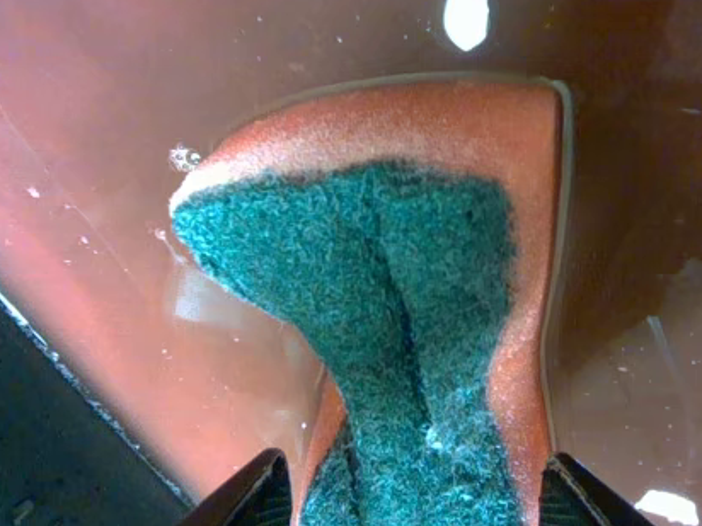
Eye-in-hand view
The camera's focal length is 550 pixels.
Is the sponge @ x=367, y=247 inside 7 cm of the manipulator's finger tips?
Yes

